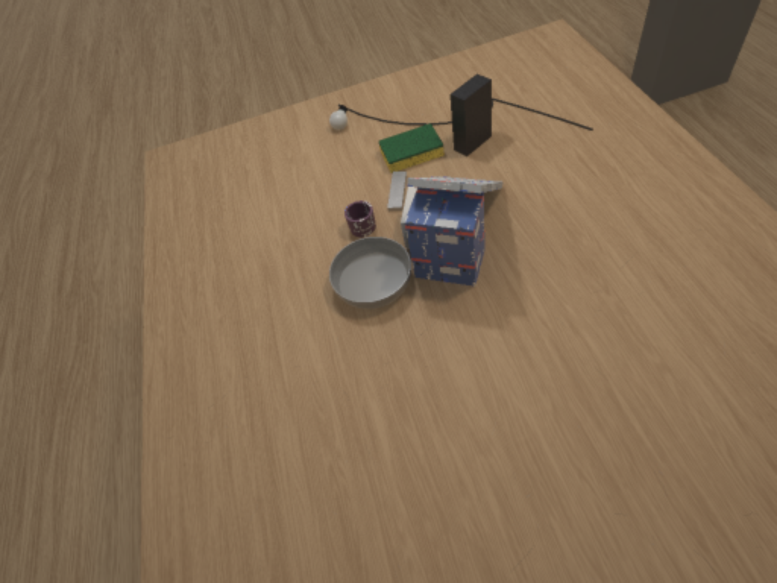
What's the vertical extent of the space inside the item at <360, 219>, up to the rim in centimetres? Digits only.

3

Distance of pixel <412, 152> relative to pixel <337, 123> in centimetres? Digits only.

18

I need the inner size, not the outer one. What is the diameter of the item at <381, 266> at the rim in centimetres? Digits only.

12

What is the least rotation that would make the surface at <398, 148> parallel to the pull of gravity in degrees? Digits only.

90

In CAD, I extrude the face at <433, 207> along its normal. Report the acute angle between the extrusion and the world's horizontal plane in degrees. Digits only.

90

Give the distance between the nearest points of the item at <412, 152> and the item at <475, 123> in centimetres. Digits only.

2

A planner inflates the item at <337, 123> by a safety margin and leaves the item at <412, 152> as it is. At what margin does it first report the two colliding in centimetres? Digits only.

10

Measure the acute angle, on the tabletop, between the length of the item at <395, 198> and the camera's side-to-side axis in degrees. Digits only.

84

